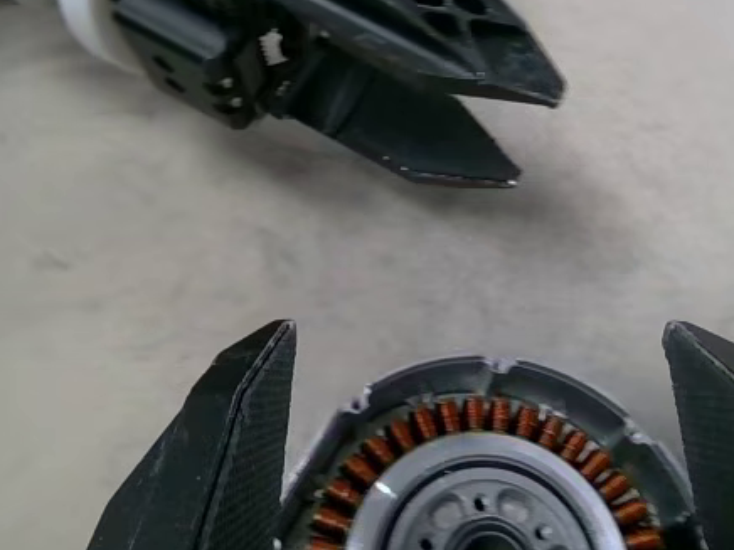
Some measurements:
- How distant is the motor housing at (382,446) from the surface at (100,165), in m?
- 0.130 metres
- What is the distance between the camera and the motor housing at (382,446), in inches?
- 5.5 inches
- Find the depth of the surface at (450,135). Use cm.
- 18.1 centimetres
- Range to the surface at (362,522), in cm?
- 13.2 centimetres
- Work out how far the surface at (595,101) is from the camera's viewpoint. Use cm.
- 23.1 centimetres
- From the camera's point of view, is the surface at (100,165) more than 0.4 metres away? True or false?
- False
